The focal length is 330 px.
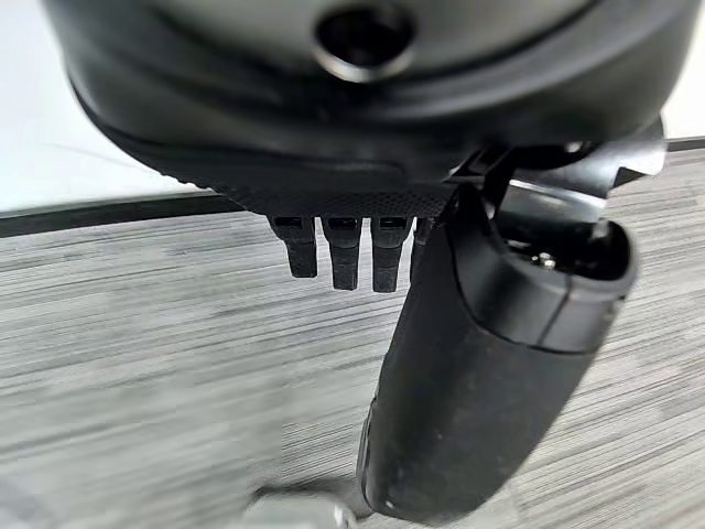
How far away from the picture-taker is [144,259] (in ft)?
1.585

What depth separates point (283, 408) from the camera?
18.04 inches

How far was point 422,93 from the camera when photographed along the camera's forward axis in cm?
4.7

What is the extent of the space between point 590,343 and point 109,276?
0.586 meters

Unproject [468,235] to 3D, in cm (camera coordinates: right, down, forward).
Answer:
(1.5, -0.6, 5.1)

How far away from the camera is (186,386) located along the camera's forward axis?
0.458 m

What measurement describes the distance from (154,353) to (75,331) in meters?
0.114

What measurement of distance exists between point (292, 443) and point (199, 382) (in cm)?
15.2

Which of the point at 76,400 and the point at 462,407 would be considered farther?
the point at 76,400

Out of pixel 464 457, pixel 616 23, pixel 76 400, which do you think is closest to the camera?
pixel 616 23

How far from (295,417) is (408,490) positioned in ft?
1.390

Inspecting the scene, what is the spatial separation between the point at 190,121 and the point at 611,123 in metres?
0.064

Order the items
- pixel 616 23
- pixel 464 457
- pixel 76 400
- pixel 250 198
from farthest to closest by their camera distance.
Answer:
pixel 76 400, pixel 250 198, pixel 464 457, pixel 616 23

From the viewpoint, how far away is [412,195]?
3.04 inches

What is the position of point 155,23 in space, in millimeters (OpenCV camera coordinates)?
(-27, -32, 42)

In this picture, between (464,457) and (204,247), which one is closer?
(464,457)

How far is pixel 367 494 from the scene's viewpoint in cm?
8.2

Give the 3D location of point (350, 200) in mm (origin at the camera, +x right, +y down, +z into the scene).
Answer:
(-4, -19, 83)

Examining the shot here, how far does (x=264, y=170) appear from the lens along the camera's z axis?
0.199 feet

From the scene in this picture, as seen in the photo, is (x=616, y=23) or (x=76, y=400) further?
(x=76, y=400)

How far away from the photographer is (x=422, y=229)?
0.108 m

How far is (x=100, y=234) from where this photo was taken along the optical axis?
484 millimetres

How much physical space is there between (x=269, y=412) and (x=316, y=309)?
0.504 feet
